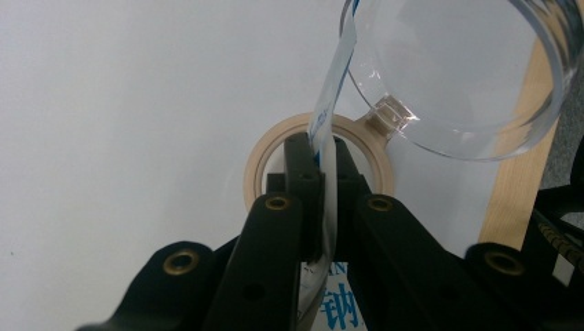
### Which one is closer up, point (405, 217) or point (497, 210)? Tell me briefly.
The closer one is point (405, 217).

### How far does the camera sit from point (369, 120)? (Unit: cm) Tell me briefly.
15.7 centimeters from the camera.

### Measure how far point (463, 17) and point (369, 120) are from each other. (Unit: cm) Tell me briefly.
Roughly 18.2 centimeters.

